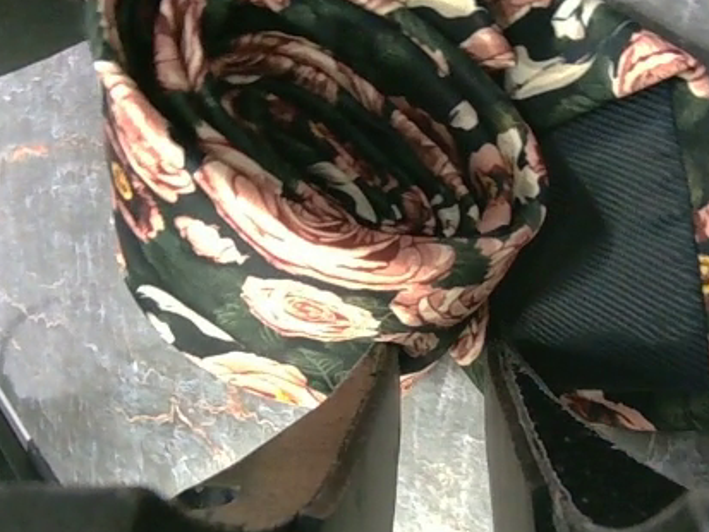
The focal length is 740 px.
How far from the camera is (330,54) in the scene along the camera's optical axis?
0.146 meters

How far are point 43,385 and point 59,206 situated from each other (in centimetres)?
10.3

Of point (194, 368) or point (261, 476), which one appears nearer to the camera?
point (261, 476)

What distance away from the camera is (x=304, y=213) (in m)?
0.121

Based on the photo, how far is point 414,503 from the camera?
0.180 meters

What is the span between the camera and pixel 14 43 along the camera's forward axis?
0.746 ft

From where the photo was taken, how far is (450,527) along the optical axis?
0.170 meters

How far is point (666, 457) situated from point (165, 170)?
0.322 ft

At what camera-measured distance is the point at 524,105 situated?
13.4 cm

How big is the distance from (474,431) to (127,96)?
97 millimetres

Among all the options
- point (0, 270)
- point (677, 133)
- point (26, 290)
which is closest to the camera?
point (677, 133)

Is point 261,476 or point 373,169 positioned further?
point 373,169

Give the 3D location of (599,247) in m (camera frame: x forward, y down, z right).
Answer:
(0.127, -0.003, 0.044)

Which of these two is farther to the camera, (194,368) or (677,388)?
(194,368)

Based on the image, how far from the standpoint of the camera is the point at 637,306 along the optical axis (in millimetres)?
122

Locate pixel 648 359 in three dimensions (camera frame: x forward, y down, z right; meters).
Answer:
(0.121, 0.016, 0.050)

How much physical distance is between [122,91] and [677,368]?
10.0 cm

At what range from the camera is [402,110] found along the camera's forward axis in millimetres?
145

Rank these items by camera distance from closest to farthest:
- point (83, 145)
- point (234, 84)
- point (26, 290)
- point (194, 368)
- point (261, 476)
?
point (261, 476), point (234, 84), point (194, 368), point (83, 145), point (26, 290)

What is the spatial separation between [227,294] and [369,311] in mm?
27

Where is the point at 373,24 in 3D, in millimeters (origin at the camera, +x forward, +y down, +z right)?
(137, -44, 4)

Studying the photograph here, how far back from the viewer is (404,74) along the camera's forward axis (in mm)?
139
